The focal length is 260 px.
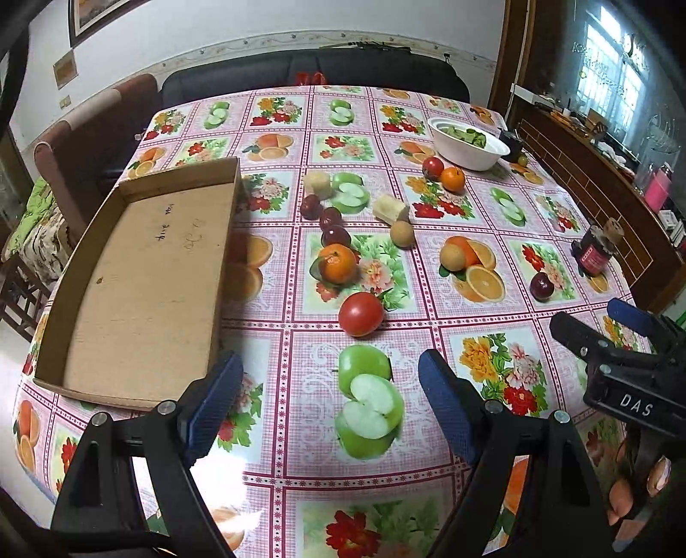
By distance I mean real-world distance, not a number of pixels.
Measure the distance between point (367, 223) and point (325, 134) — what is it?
0.233 meters

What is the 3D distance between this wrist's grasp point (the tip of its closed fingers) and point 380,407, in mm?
76

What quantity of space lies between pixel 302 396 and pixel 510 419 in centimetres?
14.4

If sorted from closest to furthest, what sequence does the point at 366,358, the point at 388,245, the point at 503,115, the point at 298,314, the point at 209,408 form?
the point at 209,408 → the point at 366,358 → the point at 298,314 → the point at 388,245 → the point at 503,115

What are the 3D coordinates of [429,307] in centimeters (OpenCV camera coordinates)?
(8.8, 2.3, 22.2)

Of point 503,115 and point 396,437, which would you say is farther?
point 503,115

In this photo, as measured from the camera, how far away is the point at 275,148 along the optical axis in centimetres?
38.0

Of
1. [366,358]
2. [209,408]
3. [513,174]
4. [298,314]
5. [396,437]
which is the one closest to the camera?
[209,408]

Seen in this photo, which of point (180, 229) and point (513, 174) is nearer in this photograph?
point (180, 229)

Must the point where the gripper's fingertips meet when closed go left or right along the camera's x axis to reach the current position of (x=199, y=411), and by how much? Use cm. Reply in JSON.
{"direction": "left", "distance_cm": 4.1}

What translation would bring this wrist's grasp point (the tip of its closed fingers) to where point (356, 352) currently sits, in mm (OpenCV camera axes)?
(21, 20, 67)

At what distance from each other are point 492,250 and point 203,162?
37.9cm

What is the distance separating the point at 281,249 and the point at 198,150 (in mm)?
292

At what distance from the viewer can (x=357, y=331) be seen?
19.2 cm

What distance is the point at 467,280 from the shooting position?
9.45 inches

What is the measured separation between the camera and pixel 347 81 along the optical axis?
44.18 inches

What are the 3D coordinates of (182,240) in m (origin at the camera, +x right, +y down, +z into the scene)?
(-0.163, -0.046, 0.258)

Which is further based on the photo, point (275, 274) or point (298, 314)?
point (275, 274)

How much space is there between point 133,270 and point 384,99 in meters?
0.546

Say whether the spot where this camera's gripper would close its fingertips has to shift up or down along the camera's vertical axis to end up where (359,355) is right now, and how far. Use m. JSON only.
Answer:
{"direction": "down", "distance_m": 0.021}

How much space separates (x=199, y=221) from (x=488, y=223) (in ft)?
1.186

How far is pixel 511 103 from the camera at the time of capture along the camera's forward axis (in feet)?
3.149

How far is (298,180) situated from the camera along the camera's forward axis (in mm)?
331

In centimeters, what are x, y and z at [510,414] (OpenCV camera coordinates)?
(5.9, 4.3, 6.3)

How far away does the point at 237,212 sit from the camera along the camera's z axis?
294 mm

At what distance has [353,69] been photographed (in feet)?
3.560

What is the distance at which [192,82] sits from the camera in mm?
1045
